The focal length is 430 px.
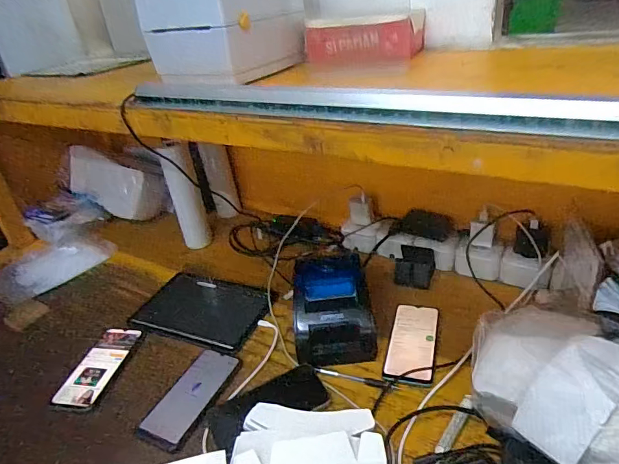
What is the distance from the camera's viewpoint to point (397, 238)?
0.862m

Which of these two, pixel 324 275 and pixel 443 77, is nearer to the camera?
pixel 443 77

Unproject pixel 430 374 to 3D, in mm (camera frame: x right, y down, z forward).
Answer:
(179, 210, 630)

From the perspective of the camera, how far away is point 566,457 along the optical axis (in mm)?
401

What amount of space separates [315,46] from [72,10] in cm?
83.3

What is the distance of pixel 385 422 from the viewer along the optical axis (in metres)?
0.579

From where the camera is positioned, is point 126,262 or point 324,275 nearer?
point 324,275

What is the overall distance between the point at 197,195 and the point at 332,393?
1.884 feet

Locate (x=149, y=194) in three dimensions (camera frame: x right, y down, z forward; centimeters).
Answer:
(-40.7, -9.5, 108.8)

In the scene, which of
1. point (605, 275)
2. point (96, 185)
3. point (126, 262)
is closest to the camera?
point (605, 275)

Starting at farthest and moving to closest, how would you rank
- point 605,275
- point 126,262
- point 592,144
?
point 126,262
point 605,275
point 592,144

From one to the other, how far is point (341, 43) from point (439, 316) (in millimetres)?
485

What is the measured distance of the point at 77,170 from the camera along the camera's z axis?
1135 mm

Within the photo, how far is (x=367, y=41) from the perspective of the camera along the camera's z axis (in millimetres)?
669

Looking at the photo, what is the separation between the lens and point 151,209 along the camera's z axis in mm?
1114

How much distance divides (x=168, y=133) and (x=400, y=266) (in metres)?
0.483

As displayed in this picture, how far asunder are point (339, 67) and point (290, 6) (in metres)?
0.119

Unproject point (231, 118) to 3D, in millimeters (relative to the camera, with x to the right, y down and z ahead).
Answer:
(-92, -135, 508)

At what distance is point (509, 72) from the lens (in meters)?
0.536

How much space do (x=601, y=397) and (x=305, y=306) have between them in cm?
39.3

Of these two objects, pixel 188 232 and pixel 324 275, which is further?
pixel 188 232

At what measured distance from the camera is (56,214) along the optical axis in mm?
1092

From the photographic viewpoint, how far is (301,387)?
63.3 centimetres
